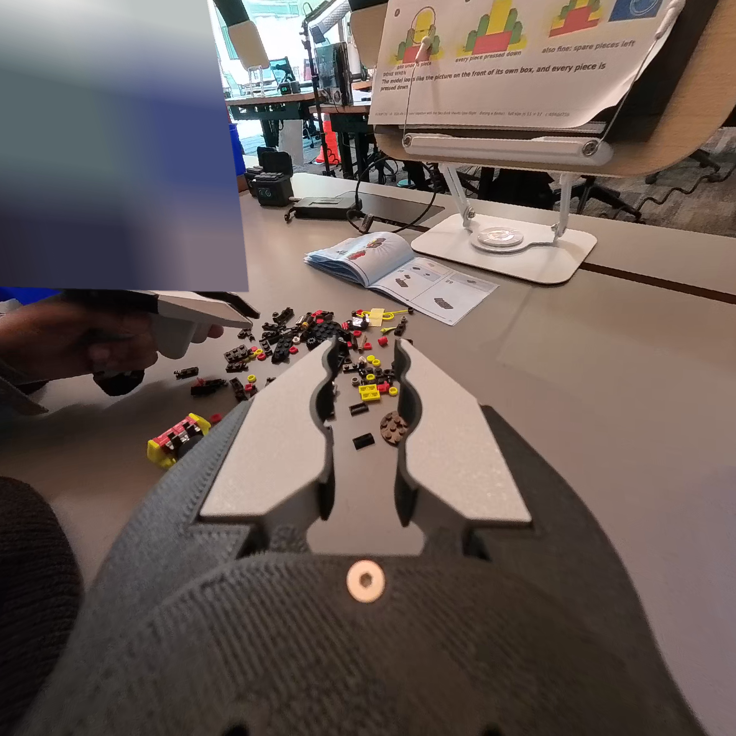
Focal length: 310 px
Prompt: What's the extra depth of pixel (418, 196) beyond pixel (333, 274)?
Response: Close to 0.199 m.

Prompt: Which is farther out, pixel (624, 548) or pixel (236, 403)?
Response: Pixel (236, 403) is the more distant one.

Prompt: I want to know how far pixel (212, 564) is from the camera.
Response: Somewhere near 0.056 m.

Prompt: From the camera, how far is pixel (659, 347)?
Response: 0.285 m, roughly.

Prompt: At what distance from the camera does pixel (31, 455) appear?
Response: Maybe 0.266 m.

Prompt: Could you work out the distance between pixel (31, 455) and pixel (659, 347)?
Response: Best guess: 0.566 m.

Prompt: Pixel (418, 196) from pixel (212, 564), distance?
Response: My estimate is 0.719 m.

